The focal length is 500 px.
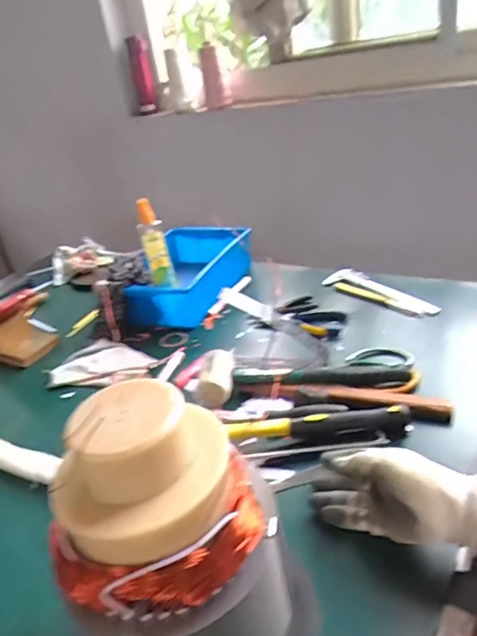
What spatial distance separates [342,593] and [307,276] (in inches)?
25.57

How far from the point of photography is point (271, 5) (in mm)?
1156

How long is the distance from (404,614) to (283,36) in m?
1.318

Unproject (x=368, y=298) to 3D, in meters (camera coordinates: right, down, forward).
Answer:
(0.238, -0.036, 0.905)

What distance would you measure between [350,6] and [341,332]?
3.084 feet

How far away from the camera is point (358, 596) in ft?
1.393

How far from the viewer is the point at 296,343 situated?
719 millimetres

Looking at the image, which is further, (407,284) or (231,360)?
(407,284)

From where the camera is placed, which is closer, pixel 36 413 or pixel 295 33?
pixel 36 413

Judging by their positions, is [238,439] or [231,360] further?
[231,360]

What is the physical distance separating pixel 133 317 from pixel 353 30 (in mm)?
1040

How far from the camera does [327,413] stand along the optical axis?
607 millimetres

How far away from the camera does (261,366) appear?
761mm

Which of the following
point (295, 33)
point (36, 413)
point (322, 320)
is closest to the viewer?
point (36, 413)

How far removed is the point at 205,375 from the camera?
2.241 feet

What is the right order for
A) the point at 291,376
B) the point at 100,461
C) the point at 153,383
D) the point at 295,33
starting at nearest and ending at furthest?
the point at 100,461 → the point at 153,383 → the point at 291,376 → the point at 295,33

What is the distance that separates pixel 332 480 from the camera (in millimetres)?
529

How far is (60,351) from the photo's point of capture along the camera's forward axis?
91.4 centimetres

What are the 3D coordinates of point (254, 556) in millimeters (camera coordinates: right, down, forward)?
(10, 158, 329)

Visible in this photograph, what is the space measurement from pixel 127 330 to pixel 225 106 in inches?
36.65

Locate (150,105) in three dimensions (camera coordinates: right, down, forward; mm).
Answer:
(-296, -715, 1671)

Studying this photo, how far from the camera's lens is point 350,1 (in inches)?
49.69

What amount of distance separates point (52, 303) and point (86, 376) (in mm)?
355
